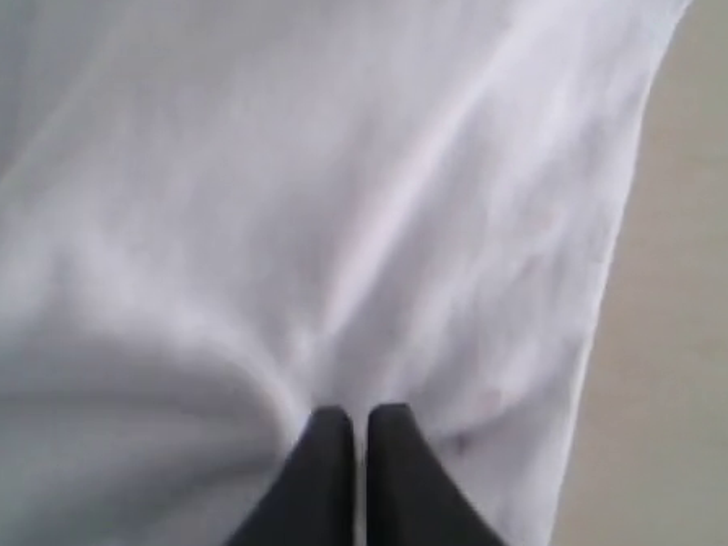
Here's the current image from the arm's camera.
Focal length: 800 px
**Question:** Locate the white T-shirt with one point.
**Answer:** (251, 186)

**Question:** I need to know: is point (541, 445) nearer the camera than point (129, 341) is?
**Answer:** no

